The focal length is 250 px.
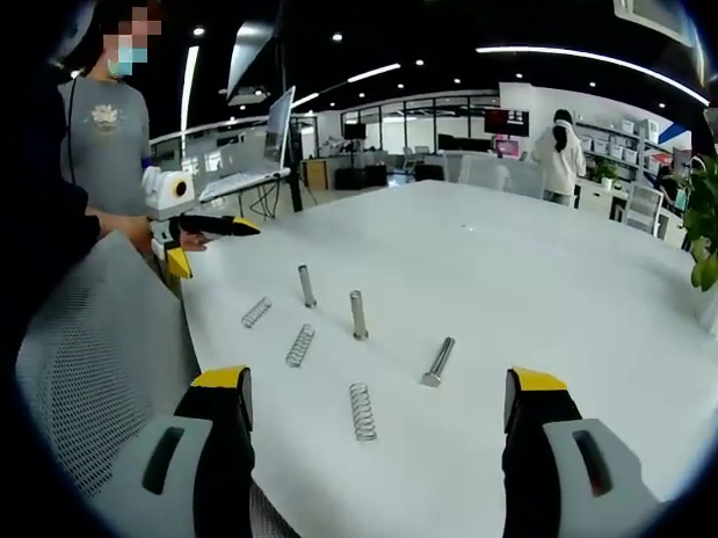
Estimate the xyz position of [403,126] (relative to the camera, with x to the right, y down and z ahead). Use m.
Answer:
(1.076, -3.576, 5.391)

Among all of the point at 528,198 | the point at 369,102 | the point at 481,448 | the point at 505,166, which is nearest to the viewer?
the point at 481,448

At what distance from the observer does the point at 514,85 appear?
333.0cm

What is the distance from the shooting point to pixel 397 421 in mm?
171

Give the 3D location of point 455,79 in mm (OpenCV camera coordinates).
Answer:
(2136, -4325, 4047)

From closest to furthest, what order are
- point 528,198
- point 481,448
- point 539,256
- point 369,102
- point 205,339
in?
point 481,448, point 205,339, point 539,256, point 528,198, point 369,102

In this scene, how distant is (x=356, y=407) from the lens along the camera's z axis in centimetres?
18.7

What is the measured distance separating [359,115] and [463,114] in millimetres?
2611

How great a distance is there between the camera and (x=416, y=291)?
1.098 ft

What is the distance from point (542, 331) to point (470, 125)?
6.143 meters

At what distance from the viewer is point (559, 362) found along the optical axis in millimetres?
182

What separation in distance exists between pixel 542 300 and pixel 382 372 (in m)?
0.249

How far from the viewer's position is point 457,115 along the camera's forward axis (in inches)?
187.77

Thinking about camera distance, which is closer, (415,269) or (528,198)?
(415,269)

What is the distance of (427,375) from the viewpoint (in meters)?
0.200

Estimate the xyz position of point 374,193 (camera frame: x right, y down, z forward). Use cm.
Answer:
(6.1, -31.7, 99.2)

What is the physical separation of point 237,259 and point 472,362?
0.483m

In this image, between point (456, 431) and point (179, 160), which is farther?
point (179, 160)

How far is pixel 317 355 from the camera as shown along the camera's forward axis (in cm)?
24.6

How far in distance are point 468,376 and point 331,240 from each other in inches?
15.92

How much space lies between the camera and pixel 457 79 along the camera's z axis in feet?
13.195

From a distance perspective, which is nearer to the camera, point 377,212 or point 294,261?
point 294,261

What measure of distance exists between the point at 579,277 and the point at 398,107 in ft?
21.080
